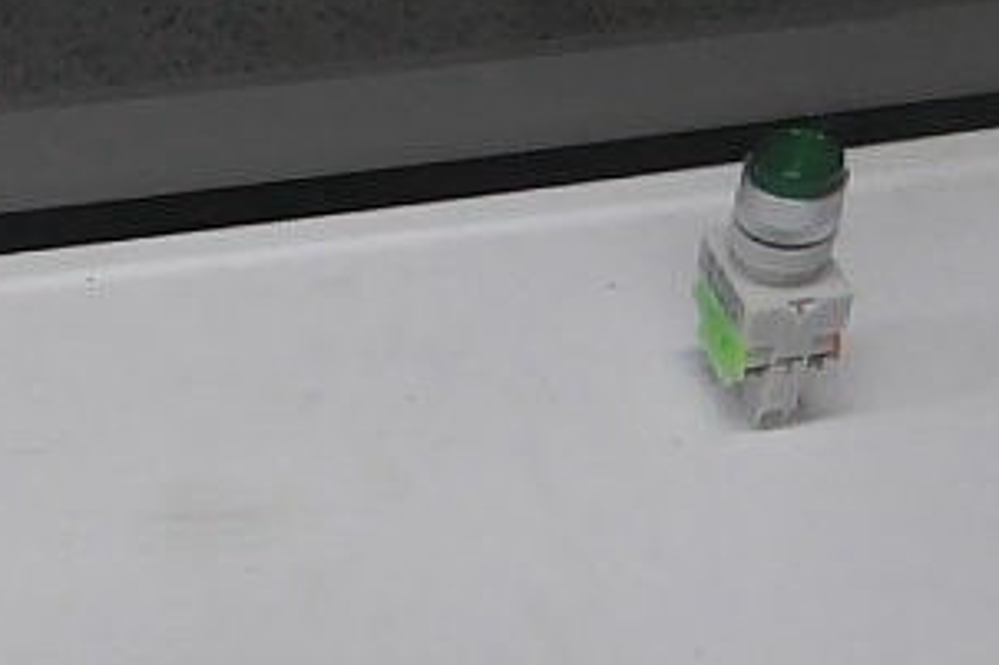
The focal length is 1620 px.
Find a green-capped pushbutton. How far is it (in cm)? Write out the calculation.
Pixel: (798, 167)
Edge pixels: (749, 162), (845, 162)
Apparent span = 845 − 749 = 96 px
True span ≈ 2.3 cm
Depth = focal length × true span / apparent span = 1620 × 2.3 / 96 = 38.8 cm
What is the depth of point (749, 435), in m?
0.458
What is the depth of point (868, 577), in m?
0.423
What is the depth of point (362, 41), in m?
0.479
